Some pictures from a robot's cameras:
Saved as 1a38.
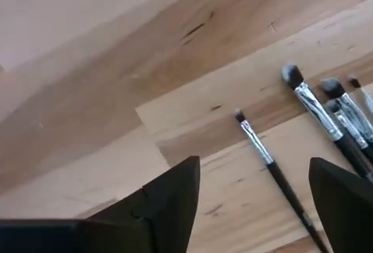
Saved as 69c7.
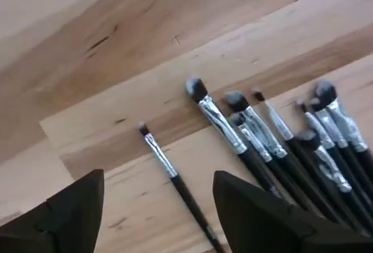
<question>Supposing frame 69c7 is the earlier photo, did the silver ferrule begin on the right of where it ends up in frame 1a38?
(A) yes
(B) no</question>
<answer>(B)</answer>
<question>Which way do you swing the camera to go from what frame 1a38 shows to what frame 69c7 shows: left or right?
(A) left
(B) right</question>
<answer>(B)</answer>
